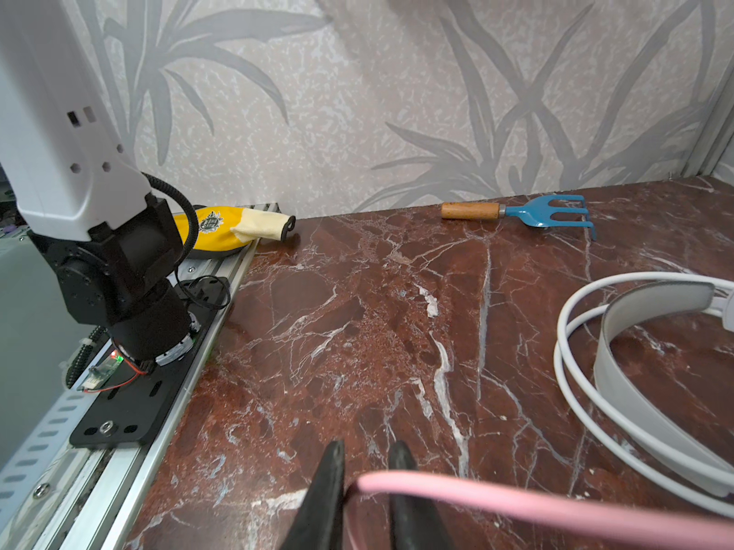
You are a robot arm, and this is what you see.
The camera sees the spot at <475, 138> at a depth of 52.0 centimeters.
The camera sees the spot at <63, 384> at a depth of 30.3 centimeters.
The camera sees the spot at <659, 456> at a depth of 19.7 centimeters.
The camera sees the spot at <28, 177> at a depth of 18.7 centimeters.
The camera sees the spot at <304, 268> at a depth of 41.4 centimeters.
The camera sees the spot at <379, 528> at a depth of 19.5 centimeters.
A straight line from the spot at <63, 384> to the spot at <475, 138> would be 61.6 centimeters long.
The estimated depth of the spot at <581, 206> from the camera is 44.0 centimeters.
